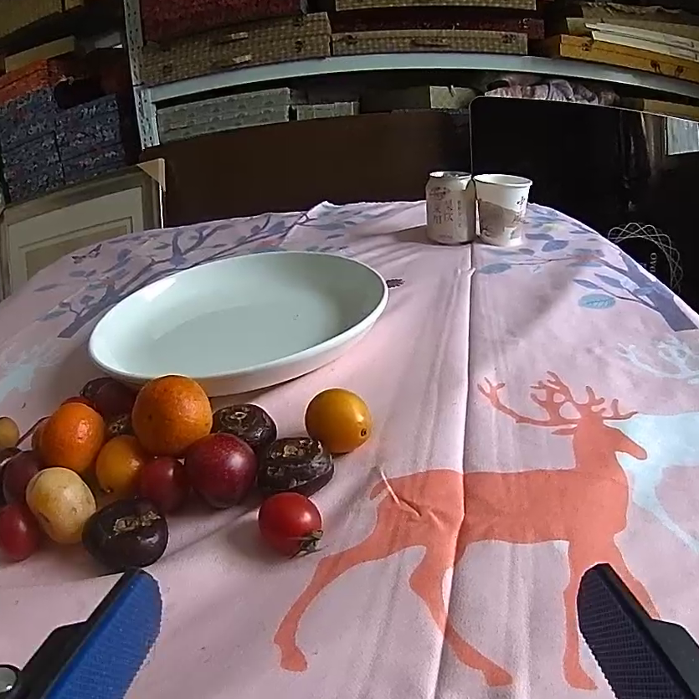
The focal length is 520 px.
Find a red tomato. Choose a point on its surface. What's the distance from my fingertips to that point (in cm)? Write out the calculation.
Where the fingertips would meet: at (375, 568), depth ~ 12.9 cm
Red tomato: at (290, 521), depth ~ 23.3 cm
Ahead = object depth - fingertip depth = 23.3 - 12.9 = 10.4 cm
Right of the fingertips ~ -3.8 cm
Down from the fingertips ~ 0.8 cm
Total distance = sqrt(ahead**2 + right**2 + down**2) = sqrt(10.4**2 + (-3.8)**2 + 0.8**2) = 11.1 cm
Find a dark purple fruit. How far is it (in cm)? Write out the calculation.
Location: (300, 465)
Edges: (259, 465), (333, 466)
Size in the image = sqrt((333 - 259)**2 + (466 - 465)**2) = 74 px
Physical size ~ 4.0 cm
Distance from the camera = focal length * physical size / size in the image = 520 * 4.0 / 74 = 28.1 cm
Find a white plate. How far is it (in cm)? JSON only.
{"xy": [267, 317], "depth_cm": 45.4}
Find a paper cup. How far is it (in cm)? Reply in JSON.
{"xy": [500, 197], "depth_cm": 57.4}
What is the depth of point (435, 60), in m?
1.136
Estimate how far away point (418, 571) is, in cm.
22.1
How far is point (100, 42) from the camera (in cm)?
135.4
